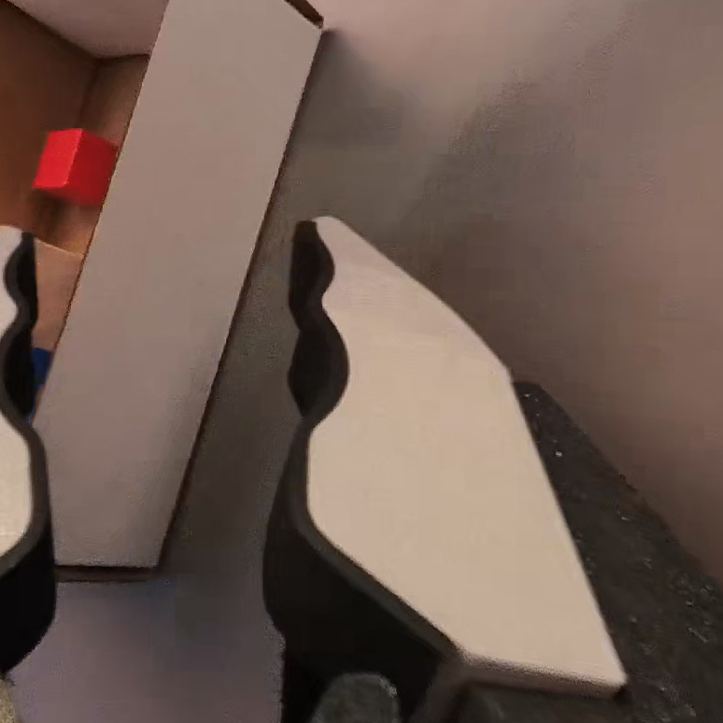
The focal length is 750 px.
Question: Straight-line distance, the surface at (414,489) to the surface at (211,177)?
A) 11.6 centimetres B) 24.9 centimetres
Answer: A

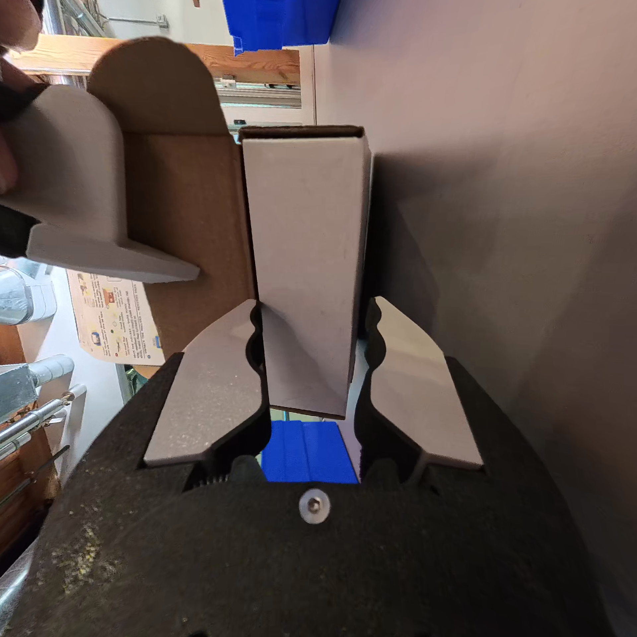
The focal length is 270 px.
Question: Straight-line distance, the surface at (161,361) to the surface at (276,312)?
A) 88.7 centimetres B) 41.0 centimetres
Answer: B

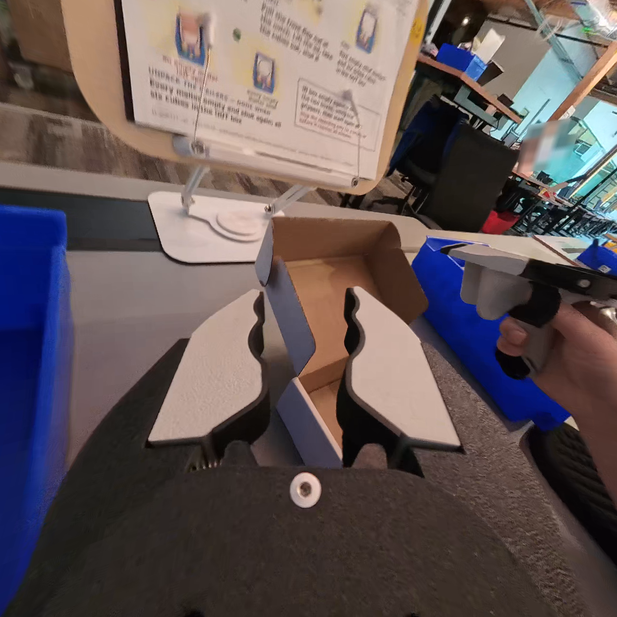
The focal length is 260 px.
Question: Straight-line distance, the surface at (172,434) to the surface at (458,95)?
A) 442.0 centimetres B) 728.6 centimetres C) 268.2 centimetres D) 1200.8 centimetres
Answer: C

